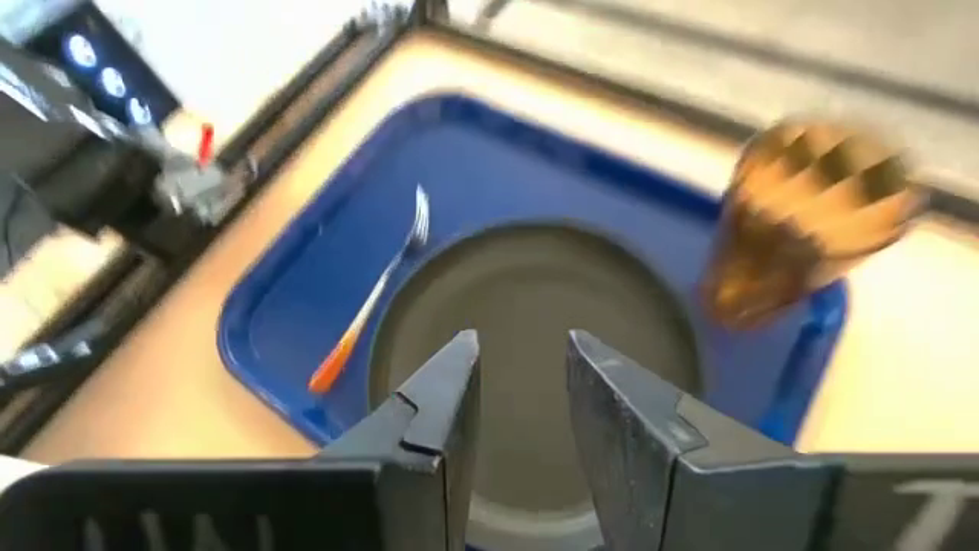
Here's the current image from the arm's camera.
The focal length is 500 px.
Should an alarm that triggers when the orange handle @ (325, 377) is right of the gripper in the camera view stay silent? Yes.
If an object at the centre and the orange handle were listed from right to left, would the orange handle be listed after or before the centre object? After.
